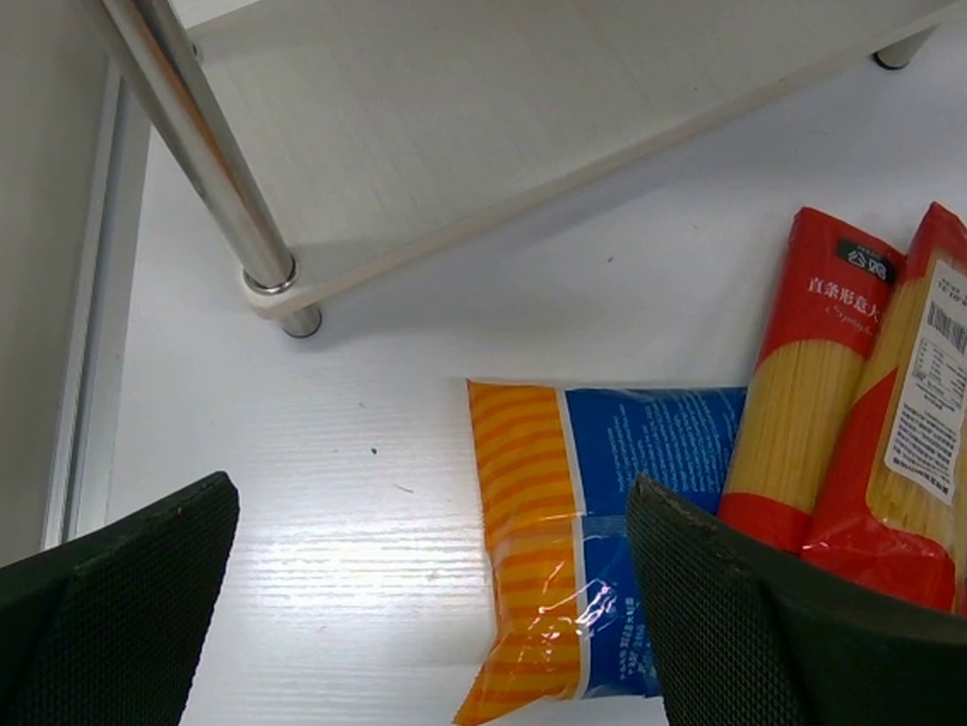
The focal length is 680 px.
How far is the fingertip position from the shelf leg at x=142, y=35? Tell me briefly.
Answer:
Estimated at 16.7 centimetres.
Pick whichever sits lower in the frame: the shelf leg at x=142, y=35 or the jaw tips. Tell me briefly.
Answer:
The jaw tips are lower in the frame.
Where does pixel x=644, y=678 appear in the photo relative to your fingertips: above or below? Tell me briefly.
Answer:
In the photo, pixel x=644, y=678 is below the fingertips.
